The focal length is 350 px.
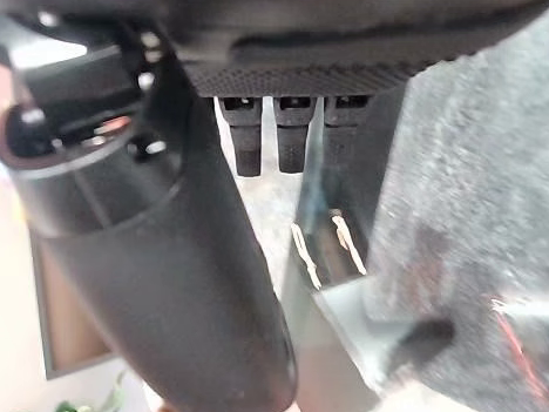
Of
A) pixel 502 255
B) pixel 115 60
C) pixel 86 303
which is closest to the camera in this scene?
pixel 115 60

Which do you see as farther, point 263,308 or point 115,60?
point 263,308

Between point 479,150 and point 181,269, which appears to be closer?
point 181,269

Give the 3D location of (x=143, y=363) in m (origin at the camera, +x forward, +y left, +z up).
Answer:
(0.077, 0.028, -0.034)

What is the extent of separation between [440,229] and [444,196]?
0.053 metres

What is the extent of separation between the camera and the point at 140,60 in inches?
1.93

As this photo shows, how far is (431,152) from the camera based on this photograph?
0.570m

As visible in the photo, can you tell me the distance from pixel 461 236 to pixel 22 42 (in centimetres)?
59.8

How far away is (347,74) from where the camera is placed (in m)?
0.071

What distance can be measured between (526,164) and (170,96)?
1.771ft

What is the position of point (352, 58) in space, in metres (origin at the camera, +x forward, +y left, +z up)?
(0.057, -0.013, 0.024)

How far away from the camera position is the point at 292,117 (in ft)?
0.443

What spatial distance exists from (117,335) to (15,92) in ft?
0.158

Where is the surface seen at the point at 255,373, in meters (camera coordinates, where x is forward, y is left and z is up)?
(0.091, 0.005, -0.042)

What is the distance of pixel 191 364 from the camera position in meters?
0.080

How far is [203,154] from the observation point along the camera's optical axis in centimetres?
6.0

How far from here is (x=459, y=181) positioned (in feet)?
1.775

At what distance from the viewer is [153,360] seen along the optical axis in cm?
7.7

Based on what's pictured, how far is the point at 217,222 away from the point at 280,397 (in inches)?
2.61

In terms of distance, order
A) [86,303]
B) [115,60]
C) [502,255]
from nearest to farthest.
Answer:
[115,60]
[86,303]
[502,255]

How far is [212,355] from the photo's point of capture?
0.264ft

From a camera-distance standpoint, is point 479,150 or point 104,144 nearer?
point 104,144

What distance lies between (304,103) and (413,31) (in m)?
0.076
